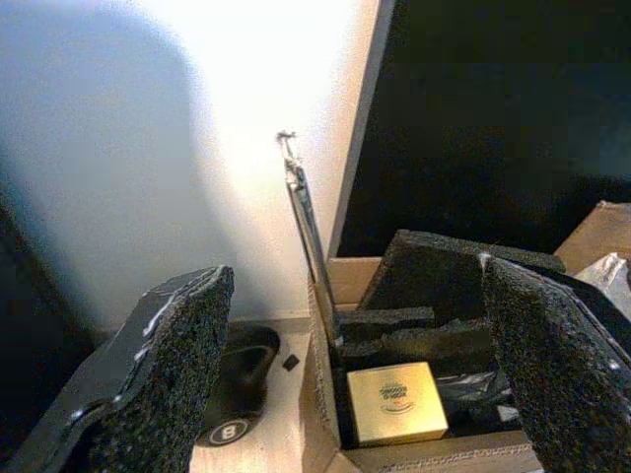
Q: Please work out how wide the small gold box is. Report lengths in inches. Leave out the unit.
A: 3.7
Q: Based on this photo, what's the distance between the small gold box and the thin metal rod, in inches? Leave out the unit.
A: 8.7
